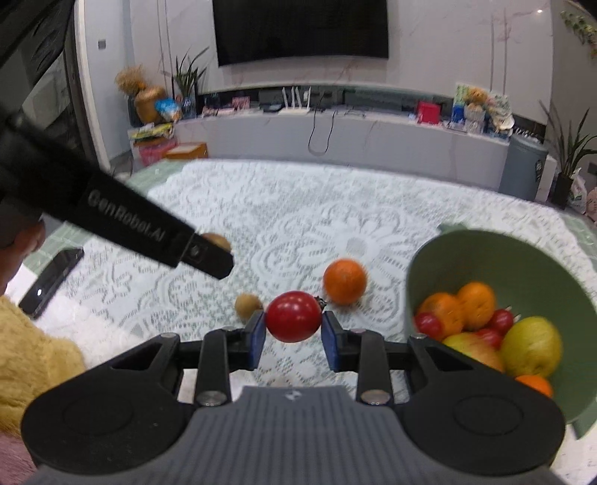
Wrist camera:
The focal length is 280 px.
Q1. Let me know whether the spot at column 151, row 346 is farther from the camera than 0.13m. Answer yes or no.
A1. no

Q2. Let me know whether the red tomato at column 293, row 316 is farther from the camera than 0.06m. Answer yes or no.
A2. yes

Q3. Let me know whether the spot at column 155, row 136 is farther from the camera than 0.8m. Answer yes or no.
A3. yes

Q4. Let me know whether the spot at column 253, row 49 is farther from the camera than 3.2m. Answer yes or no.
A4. no

